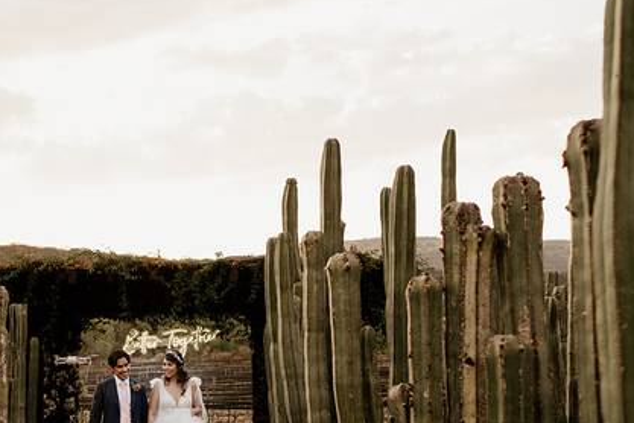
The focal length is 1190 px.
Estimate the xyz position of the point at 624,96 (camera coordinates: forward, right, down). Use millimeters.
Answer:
(3023, 748, -283)

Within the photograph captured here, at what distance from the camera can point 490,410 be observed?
163 inches

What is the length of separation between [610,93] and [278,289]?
5910 millimetres

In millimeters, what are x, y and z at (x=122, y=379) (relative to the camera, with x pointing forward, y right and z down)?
(9337, -1531, 1325)

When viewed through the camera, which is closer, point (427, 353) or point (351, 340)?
point (427, 353)

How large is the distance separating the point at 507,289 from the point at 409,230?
1.93 metres

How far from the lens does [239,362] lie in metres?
21.4

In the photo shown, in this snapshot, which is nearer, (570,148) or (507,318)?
(570,148)

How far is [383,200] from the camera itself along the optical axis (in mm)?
6904

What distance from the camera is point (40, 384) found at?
44.5 ft

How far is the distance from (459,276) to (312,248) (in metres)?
2.11

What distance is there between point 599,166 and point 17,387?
908cm

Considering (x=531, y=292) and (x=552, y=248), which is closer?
(x=531, y=292)

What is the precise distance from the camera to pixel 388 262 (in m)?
6.48

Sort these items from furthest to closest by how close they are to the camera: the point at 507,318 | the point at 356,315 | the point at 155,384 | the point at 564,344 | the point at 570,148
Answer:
1. the point at 155,384
2. the point at 564,344
3. the point at 356,315
4. the point at 507,318
5. the point at 570,148

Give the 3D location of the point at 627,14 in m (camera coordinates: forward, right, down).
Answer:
(3.10, 0.78, -0.50)

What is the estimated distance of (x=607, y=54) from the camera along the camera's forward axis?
3.13 m

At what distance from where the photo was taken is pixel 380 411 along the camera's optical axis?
254 inches

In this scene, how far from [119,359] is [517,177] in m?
5.36

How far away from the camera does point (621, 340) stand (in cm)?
297

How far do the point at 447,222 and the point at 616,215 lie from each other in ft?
6.19

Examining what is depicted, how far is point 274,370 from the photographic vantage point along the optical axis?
31.6ft

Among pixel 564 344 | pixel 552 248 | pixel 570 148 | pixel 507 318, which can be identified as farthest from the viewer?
pixel 552 248
